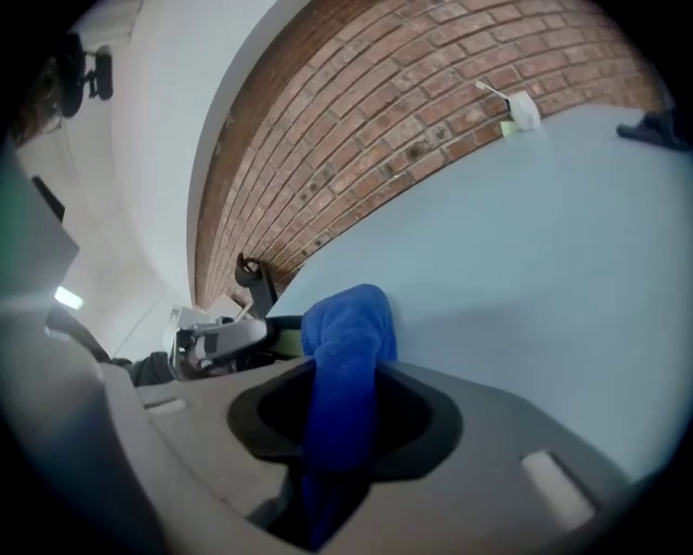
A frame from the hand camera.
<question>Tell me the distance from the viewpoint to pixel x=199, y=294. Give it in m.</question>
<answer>2.018 metres</answer>
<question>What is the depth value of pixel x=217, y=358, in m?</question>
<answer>0.124 metres</answer>
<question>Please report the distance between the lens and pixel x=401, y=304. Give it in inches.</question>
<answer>6.9 inches</answer>
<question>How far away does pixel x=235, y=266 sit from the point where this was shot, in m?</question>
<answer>1.091 metres</answer>
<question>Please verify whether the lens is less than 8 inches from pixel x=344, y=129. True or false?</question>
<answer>false</answer>
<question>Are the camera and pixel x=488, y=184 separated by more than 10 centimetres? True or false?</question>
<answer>true</answer>
